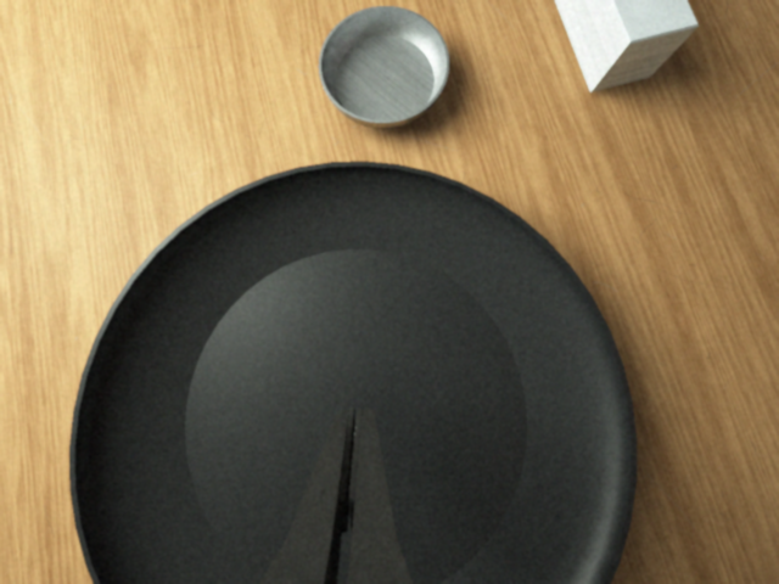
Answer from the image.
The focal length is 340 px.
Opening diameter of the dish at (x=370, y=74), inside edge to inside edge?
approx. 6.7 cm
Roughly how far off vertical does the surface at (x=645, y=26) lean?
approx. 90°
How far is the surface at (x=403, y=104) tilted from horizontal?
approx. 0°
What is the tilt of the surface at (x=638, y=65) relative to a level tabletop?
approx. 90°
